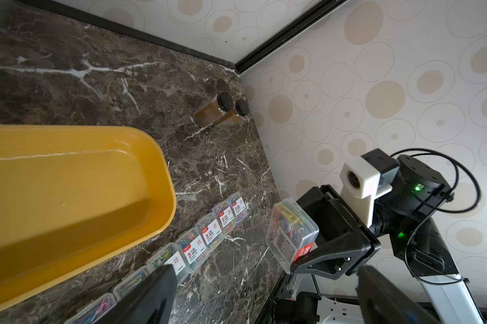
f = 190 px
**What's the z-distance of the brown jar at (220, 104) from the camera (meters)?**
It's about 0.44 meters away.

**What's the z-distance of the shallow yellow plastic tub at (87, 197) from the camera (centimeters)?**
It's about 28 centimeters away.

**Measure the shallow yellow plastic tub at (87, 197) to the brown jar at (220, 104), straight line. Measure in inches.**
Looks like 11 inches.

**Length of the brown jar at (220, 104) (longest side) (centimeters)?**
11 centimeters.

